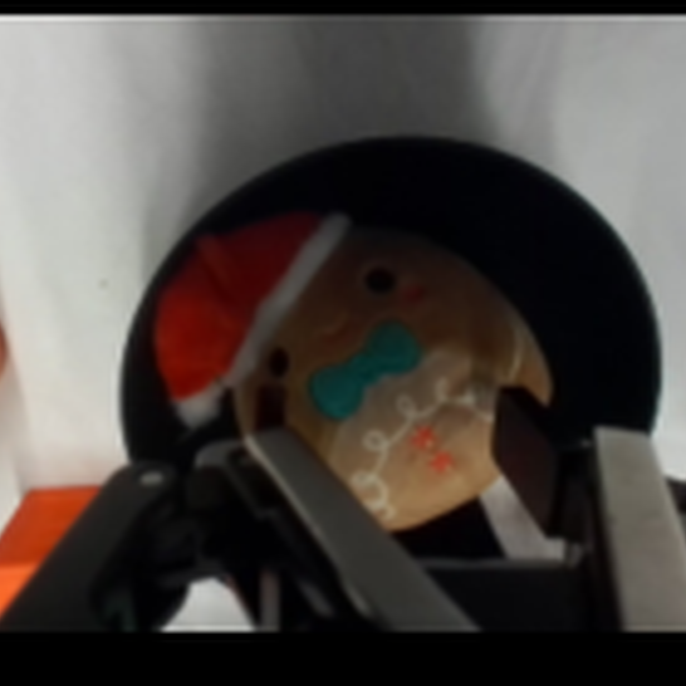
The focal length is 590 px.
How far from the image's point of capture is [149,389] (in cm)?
19.4

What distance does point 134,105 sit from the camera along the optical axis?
0.209 metres

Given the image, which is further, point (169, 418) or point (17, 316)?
point (17, 316)

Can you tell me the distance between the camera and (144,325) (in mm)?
174

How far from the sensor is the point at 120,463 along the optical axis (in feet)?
0.846

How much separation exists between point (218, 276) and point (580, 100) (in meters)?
0.151

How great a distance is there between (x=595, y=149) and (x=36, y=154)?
0.210 metres

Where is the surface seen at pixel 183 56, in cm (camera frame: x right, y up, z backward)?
(-5.7, 10.3, -20.6)

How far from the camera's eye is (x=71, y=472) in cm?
25.7

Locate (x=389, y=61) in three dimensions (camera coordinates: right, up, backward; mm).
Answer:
(16, 102, -215)

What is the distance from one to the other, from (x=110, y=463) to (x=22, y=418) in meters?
0.043

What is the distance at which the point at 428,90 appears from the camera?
220mm

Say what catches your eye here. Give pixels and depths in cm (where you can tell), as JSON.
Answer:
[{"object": "black bowl", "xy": [585, 276], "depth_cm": 20.2}, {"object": "potato", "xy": [399, 399]}]

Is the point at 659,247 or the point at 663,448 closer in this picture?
the point at 659,247

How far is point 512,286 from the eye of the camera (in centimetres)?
23.1

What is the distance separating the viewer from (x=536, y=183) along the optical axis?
175 millimetres

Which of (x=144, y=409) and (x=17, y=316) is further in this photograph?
(x=17, y=316)
